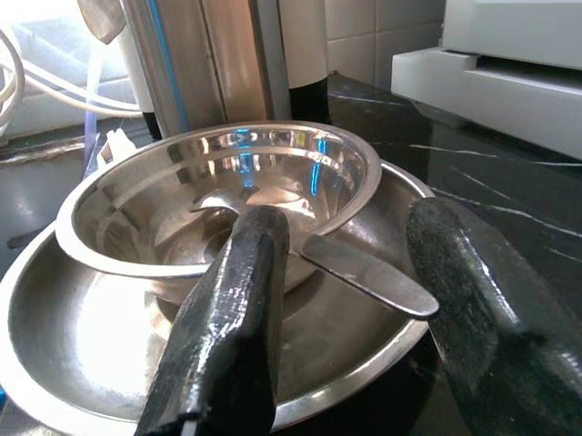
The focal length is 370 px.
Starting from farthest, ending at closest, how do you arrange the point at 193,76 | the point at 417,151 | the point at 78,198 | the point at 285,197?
the point at 417,151 → the point at 193,76 → the point at 285,197 → the point at 78,198

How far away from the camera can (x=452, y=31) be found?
0.369m

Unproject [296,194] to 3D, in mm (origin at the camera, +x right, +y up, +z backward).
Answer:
(4, 9, -190)

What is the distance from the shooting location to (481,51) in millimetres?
344

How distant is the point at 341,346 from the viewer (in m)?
0.138

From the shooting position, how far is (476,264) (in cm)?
6.5

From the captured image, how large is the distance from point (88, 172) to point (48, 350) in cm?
21.9

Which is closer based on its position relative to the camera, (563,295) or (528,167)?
(563,295)

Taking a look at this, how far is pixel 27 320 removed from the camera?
0.450 ft

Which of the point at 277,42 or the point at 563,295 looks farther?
the point at 277,42

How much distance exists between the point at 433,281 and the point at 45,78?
42.2 centimetres

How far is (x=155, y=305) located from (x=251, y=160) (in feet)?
0.299

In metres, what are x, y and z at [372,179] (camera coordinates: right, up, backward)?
(0.034, 0.013, -0.146)

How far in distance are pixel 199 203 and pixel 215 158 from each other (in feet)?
0.092

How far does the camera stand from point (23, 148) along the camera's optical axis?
40.2cm

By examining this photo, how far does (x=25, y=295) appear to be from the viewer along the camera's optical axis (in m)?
0.144

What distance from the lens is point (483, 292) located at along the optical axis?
0.061 meters

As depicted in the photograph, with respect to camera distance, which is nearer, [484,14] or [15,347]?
[15,347]

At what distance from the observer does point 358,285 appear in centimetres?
8.2

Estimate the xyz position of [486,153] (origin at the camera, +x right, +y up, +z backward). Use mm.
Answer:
(164, 48, -296)

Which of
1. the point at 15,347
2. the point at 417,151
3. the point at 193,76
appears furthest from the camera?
the point at 417,151

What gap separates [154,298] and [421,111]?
13.30 inches

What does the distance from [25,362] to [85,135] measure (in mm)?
335
